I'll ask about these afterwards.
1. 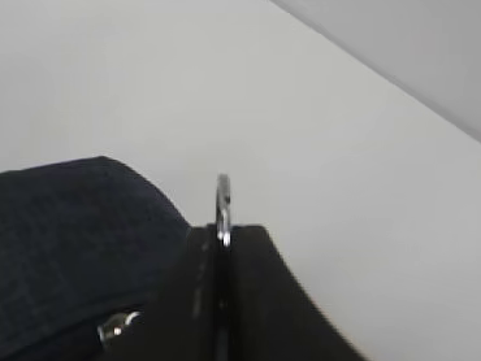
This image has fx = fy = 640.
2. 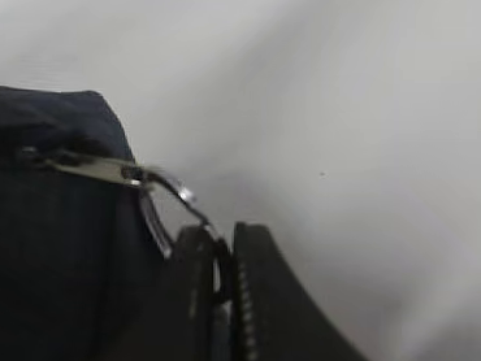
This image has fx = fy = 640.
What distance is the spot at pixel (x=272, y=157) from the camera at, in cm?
I'd estimate 26.6 cm.
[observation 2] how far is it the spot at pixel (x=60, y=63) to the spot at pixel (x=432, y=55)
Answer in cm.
approx 23.9 cm
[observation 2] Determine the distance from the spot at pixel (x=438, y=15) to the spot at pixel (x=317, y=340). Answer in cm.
Looks like 22.4 cm.
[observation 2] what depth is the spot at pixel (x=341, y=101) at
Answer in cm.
It's 26.7 cm away.
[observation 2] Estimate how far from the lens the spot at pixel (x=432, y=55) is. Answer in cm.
Around 26.0 cm.
